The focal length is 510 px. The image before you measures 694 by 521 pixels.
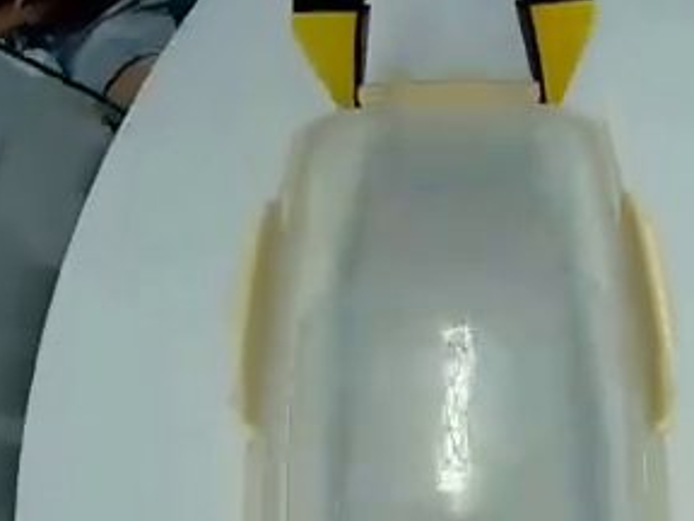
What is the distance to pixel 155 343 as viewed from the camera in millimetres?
249

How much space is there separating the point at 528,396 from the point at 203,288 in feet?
0.560

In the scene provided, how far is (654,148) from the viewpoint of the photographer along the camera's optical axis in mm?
252

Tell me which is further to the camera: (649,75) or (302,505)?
(649,75)

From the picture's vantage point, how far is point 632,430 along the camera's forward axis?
0.153 metres

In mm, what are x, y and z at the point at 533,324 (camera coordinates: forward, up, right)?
(176, -22, 68)

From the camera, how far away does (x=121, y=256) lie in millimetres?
287

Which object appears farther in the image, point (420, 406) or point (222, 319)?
point (222, 319)

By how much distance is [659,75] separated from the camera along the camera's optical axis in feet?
0.936

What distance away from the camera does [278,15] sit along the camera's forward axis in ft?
1.287

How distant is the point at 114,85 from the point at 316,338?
805mm

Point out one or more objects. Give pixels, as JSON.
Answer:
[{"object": "clear plastic container", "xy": [454, 387]}]

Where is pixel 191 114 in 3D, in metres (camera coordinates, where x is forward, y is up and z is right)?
(0.341, 0.109, -0.111)

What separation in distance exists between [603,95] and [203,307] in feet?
0.853

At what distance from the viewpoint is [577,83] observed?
28.7 cm

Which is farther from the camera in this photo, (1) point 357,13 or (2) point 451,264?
(2) point 451,264

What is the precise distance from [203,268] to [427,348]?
13.8cm

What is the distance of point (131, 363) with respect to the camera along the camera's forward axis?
24.8 cm
